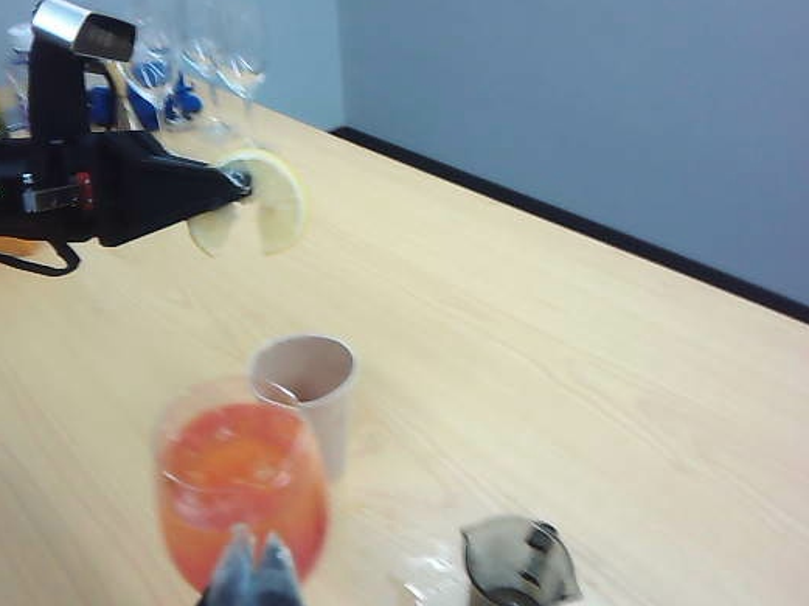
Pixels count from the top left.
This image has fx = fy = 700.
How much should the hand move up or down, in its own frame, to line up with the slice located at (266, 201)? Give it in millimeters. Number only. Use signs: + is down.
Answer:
85
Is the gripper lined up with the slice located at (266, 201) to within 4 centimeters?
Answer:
no
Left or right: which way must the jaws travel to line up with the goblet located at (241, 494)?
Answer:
left
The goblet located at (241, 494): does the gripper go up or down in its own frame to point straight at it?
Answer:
down
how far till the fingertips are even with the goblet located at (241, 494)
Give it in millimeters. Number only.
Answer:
136
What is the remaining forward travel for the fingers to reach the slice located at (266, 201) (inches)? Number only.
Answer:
11.6
